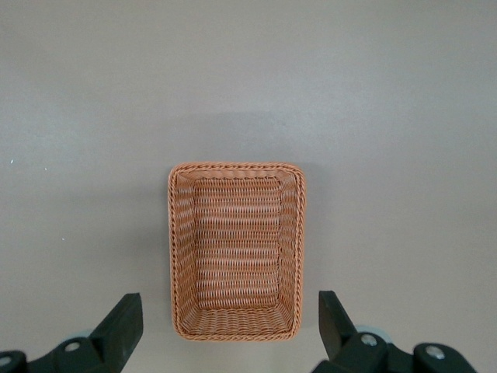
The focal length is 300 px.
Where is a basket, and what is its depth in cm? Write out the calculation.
Pixel: (237, 213)
Edges: (236, 163), (236, 339)
Span in pixels = 339 − 163 = 176 px
Actual span ≈ 32.5 cm
Distance from the camera = focal length × actual span / span in pixels = 300 × 32.5 / 176 = 55.4 cm
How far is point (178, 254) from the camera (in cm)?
55.2
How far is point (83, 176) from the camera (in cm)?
59.0
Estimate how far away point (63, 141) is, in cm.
58.0
